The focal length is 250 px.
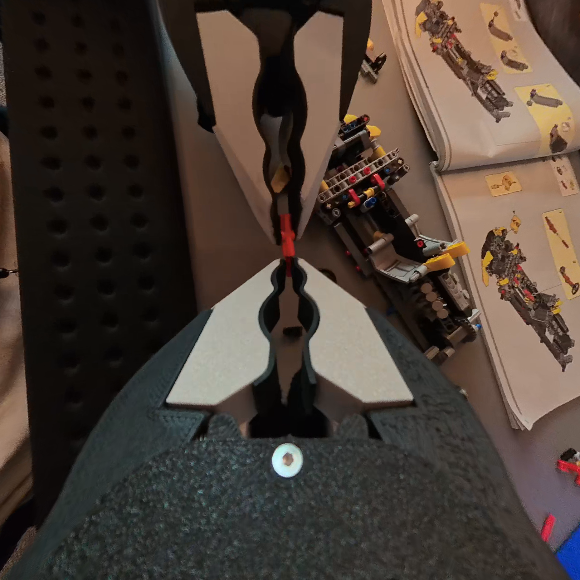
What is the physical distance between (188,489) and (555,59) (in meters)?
0.527

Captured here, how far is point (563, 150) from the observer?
27.2 cm

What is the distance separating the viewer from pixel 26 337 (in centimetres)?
15.4

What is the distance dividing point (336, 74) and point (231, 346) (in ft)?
0.437

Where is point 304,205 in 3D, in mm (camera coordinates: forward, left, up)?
(136, -8, 46)

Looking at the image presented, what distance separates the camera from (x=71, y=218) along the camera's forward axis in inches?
6.45

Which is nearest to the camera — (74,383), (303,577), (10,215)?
(303,577)

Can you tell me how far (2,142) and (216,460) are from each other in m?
0.296

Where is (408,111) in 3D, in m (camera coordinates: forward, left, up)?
(0.255, -0.122, 0.184)

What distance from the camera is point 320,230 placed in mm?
222

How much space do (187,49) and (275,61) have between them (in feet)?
0.139

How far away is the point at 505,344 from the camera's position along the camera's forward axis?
0.247 metres

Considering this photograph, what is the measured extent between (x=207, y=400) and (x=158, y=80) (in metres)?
0.237

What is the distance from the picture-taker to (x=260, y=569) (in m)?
0.038

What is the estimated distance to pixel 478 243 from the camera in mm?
251

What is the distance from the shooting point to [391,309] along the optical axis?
221 millimetres

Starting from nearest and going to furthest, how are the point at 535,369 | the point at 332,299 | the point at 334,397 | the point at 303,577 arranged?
the point at 303,577 → the point at 334,397 → the point at 332,299 → the point at 535,369

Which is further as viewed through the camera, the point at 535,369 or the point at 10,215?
the point at 535,369

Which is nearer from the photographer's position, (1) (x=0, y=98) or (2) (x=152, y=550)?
(2) (x=152, y=550)

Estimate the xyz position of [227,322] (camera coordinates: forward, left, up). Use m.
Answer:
(0.089, 0.022, -0.011)

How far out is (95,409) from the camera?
0.157m

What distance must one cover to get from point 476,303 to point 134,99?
338mm

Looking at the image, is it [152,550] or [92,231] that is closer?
[152,550]
